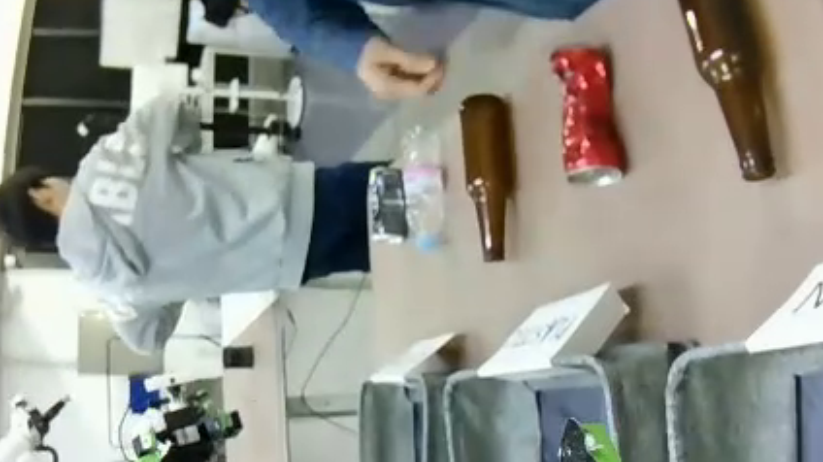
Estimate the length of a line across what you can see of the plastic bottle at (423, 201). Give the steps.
Real size: about 16.5 cm
Endpoints: (423, 127), (423, 249)
Size in the image = 249 - 127 = 122 px
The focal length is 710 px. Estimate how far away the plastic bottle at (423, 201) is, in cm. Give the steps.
Depth = focal length * real size / size in the image = 710 * 16.5 / 122 = 96.0 cm
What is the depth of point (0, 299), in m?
4.52
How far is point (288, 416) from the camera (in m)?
2.00
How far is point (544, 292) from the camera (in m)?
0.71
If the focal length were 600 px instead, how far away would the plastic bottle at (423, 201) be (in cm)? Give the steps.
Depth = focal length * real size / size in the image = 600 * 16.5 / 122 = 81.1 cm
